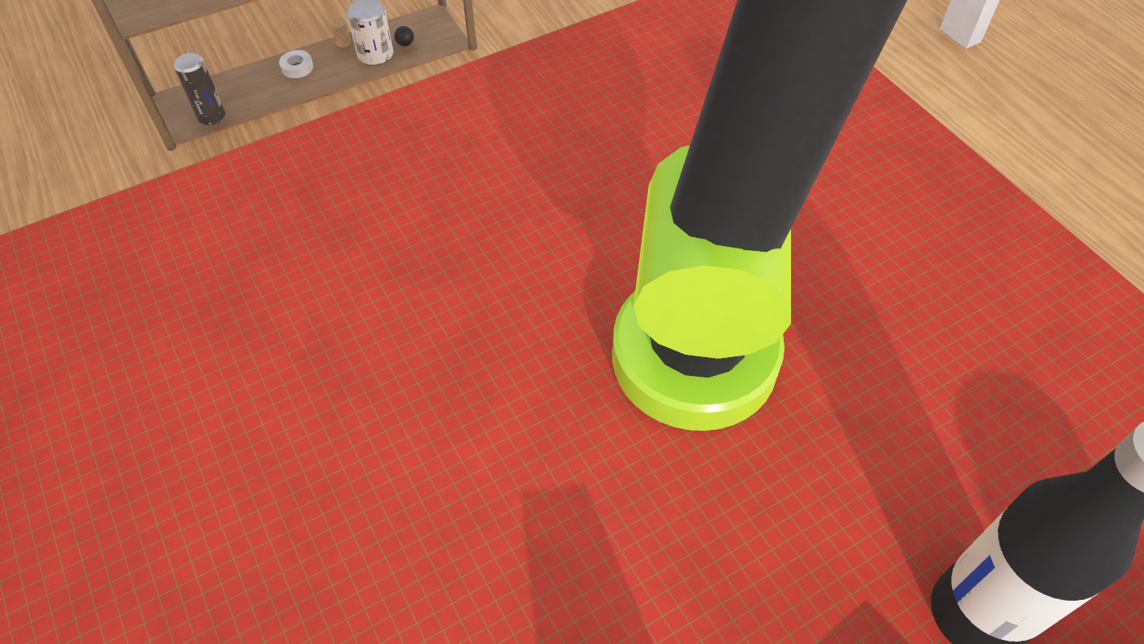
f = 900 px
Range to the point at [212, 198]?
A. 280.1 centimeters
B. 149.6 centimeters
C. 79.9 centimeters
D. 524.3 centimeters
C
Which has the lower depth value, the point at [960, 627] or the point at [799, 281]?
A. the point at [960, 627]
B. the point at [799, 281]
A
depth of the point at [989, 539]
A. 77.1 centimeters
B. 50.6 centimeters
B
